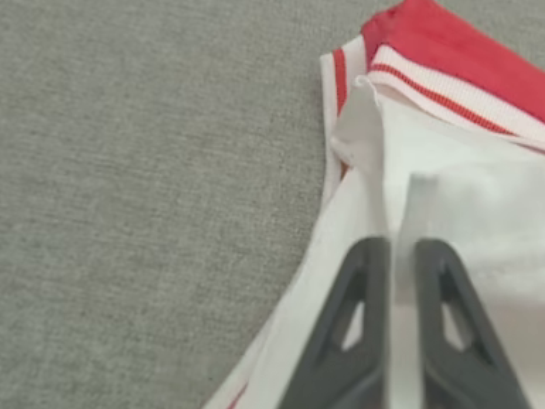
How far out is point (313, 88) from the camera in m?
0.232

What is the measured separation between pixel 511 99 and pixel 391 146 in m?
0.055

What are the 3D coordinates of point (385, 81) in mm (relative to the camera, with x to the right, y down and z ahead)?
(32, -35, 196)

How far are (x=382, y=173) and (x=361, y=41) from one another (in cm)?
7.2

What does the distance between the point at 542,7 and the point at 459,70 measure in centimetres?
12.0

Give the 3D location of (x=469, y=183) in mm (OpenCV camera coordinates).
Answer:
(44, -5, 150)

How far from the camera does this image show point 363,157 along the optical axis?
7.40 inches

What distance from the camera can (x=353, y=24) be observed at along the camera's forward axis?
26.3cm

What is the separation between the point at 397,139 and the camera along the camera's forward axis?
0.591 feet

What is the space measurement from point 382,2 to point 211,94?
9.5 centimetres

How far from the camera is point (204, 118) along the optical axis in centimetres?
21.6

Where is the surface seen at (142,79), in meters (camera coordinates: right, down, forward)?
(-0.038, -0.038, 0.224)

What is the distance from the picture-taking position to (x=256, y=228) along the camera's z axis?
0.190 meters

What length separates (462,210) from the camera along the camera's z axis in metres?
0.146

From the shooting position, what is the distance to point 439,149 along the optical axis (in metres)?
0.183

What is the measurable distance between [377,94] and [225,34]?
7.3cm

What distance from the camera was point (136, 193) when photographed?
0.635 feet

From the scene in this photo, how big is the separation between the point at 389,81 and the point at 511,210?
2.57 inches
